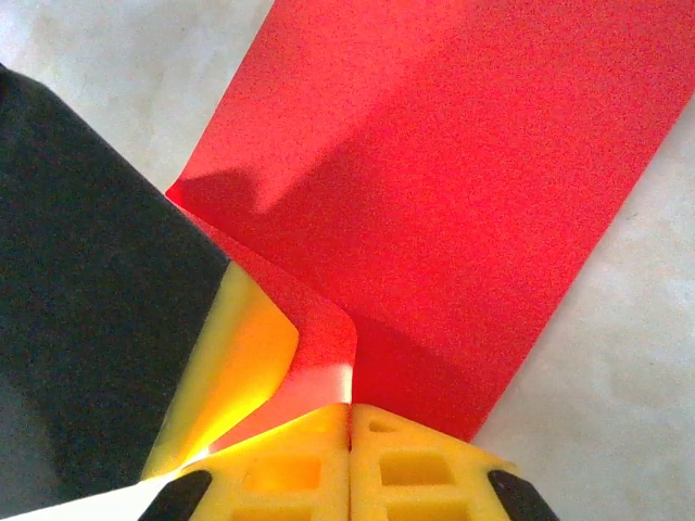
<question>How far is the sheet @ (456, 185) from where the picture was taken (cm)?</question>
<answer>9.4 centimeters</answer>
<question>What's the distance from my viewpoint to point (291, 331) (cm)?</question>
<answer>9.5 centimeters</answer>
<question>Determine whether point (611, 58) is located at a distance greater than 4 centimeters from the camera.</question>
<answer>yes</answer>
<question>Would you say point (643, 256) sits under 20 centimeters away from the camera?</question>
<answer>yes</answer>
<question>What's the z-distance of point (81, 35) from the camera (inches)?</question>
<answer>5.4 inches</answer>
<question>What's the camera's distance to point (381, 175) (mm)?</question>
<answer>100 millimeters</answer>
